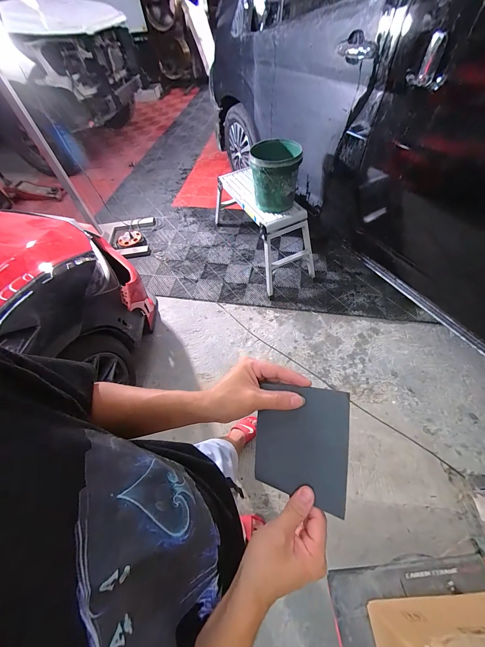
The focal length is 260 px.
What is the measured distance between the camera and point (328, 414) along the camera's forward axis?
0.31m

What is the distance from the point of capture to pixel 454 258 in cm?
158.0

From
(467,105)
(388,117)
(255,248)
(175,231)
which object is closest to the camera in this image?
(467,105)

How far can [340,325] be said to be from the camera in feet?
5.70

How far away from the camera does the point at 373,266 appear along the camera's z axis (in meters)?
1.66

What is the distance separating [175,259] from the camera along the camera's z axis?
2279 mm

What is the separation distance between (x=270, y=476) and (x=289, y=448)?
48 millimetres

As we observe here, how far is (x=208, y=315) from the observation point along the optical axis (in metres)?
1.91

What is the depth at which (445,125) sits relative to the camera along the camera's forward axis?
1.10 metres

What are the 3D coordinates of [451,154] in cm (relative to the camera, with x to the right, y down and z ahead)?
(97.7, -79.3, 120.4)

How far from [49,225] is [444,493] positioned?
237.5cm

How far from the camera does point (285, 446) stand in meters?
0.33

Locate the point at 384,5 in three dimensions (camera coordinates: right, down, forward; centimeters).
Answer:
(56.1, -125.3, 101.4)

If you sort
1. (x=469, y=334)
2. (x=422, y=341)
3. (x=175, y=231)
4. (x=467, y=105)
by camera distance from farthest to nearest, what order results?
1. (x=175, y=231)
2. (x=422, y=341)
3. (x=469, y=334)
4. (x=467, y=105)

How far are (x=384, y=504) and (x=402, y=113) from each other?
168.4cm

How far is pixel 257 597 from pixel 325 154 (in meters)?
1.91

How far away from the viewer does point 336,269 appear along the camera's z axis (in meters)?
2.00

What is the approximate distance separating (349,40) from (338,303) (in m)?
1.35

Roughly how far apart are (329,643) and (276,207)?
78.61 inches

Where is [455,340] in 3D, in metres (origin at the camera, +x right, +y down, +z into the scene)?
(1.330, 0.108, 1.604)

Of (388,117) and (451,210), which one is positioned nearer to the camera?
(388,117)

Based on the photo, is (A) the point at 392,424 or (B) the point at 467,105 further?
(A) the point at 392,424

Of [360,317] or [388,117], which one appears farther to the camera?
[360,317]
